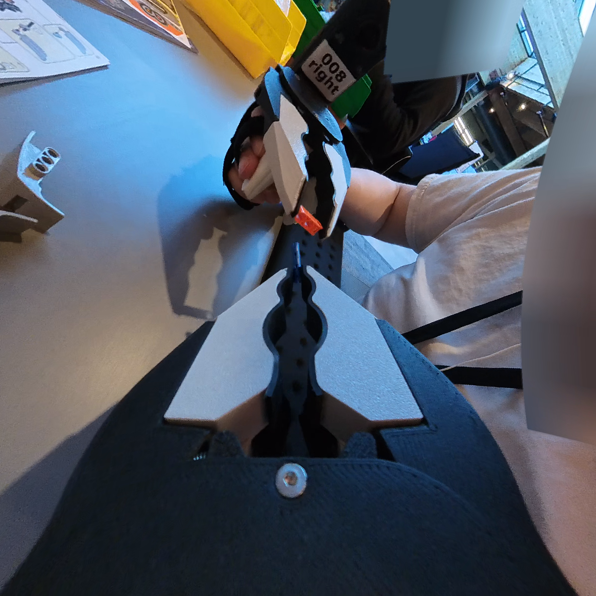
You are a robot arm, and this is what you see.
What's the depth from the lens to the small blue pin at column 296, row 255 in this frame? 15.4 cm from the camera.
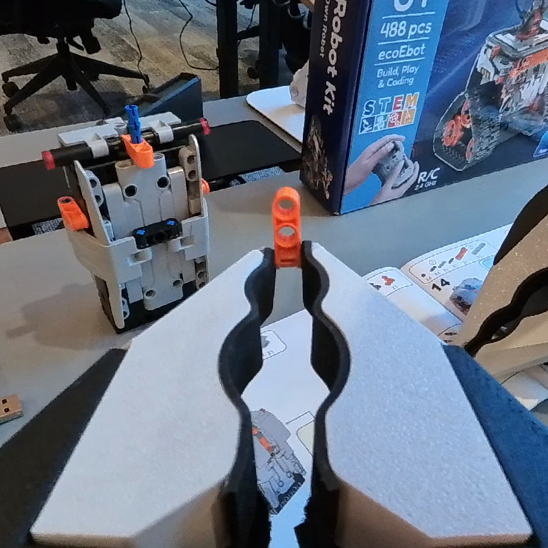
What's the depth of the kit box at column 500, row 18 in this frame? 35.4 cm from the camera.
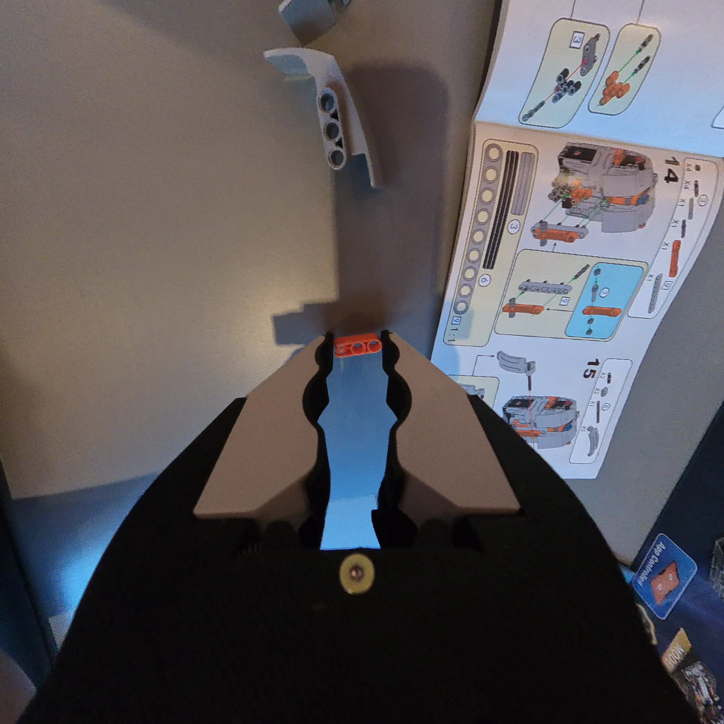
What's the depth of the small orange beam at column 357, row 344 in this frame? 14.9 cm from the camera.
